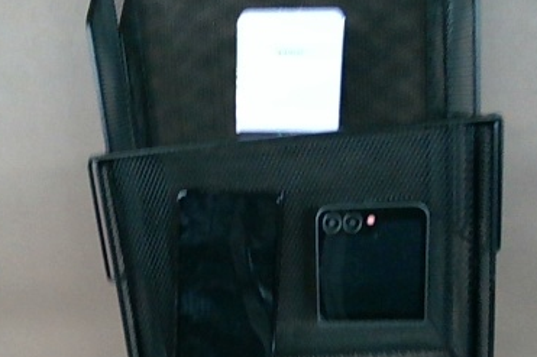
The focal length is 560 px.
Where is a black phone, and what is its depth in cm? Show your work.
Pixel: (371, 246)
Edges: (371, 205), (371, 320)
Apparent size = 320 - 205 = 115 px
Physical size: about 7.7 cm
Distance from the camera = focal length * physical size / apparent size = 560 * 7.7 / 115 = 37.5 cm
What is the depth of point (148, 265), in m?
0.433
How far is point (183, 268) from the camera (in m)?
0.391
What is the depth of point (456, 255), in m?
0.412
